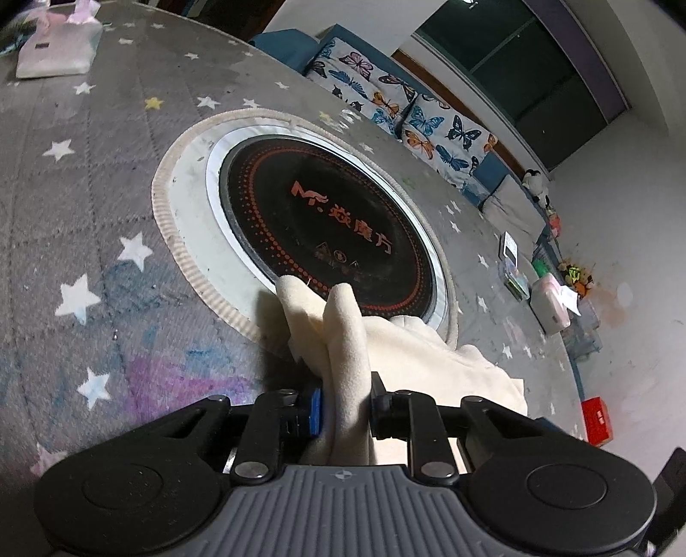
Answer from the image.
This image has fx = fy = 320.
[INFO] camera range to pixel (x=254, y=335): 6.4 inches
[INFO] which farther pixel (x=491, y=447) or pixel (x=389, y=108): Pixel (x=389, y=108)
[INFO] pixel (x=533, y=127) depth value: 91.4 inches
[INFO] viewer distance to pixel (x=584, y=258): 80.2 inches
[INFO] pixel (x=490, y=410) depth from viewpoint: 3.4 inches
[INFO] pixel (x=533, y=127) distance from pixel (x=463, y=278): 119.8 inches
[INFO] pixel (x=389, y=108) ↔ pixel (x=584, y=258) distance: 75.2 inches
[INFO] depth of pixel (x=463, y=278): 14.6 inches
